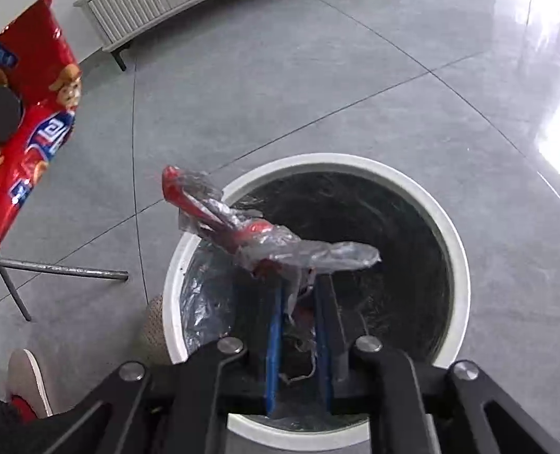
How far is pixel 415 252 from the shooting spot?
0.26 meters

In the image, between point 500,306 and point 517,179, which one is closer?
point 500,306

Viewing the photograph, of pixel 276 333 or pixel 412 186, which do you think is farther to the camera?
pixel 412 186

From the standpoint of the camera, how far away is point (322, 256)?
0.12 m

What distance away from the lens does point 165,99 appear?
0.90 metres

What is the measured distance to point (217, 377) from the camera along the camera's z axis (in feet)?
0.23

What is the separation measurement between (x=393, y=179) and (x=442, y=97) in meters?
0.51

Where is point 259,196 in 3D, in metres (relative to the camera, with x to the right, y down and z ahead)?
(-0.020, -0.029, 0.305)

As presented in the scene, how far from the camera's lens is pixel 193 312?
0.913 feet

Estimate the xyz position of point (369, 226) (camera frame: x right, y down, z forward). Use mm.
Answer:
(90, 0, 313)

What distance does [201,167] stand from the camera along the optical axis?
70.3 centimetres

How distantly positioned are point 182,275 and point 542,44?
43.18 inches

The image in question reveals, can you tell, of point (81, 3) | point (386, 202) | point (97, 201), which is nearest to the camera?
point (386, 202)

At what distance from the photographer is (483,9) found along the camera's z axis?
0.74m

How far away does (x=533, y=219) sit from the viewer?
0.42m

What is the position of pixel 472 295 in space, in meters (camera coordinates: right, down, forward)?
(0.286, 0.110, 0.410)

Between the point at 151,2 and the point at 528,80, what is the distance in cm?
132.6

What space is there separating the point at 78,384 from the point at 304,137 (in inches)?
28.63

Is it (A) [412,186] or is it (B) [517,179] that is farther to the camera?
(B) [517,179]

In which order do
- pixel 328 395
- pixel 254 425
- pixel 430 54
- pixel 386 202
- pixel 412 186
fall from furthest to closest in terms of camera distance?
pixel 430 54, pixel 386 202, pixel 412 186, pixel 254 425, pixel 328 395

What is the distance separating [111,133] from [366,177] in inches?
36.68

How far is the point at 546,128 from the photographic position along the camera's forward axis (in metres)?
0.49
